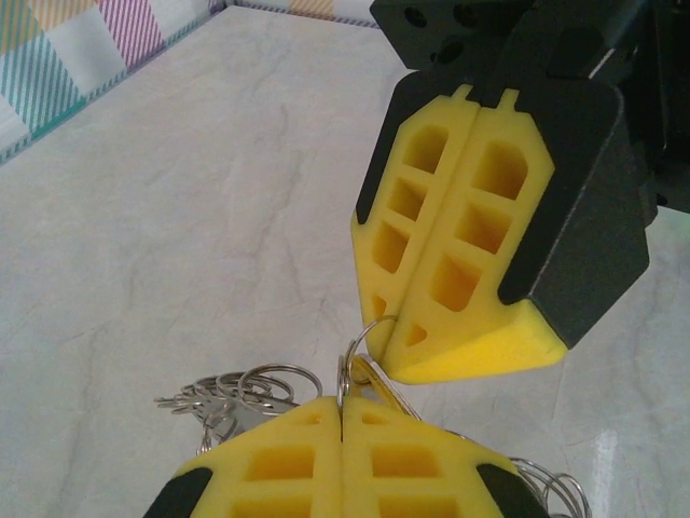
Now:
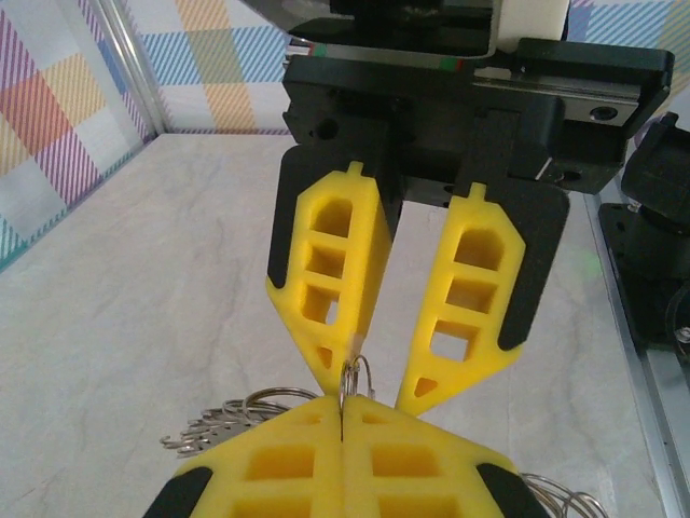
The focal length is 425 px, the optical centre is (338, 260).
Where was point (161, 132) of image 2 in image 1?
[230, 3]
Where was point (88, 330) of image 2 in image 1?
[141, 196]
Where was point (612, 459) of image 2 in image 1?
[670, 423]
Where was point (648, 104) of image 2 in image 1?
moved
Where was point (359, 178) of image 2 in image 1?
moved
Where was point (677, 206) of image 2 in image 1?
moved
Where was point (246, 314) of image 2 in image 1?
[302, 208]
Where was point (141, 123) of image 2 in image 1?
out of view
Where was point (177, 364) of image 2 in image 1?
[227, 244]
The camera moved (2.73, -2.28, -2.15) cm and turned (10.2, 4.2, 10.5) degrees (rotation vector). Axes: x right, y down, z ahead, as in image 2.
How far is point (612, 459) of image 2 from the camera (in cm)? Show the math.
In image 1: (670, 423)
Lens distortion: small
With the camera's turn undone = (670, 423) rotated by (-10.2, -4.2, -10.5) degrees = (675, 440)
Disparity in x = 675 − 612 = 63 px
Pixels from centre = 675 − 338 = 337 px
Depth = (focal length × move right − pixels from centre × move ahead) ÷ disparity = (425 × 2.73 − 337 × (-2.15)) ÷ 63 = (1160.25 − (-724.55)) ÷ 63 = 1884.8 ÷ 63 = 29.9 cm
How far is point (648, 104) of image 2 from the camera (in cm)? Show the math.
In image 1: it moved, so can't triangulate
Depth by eye ≈ 9.9 cm
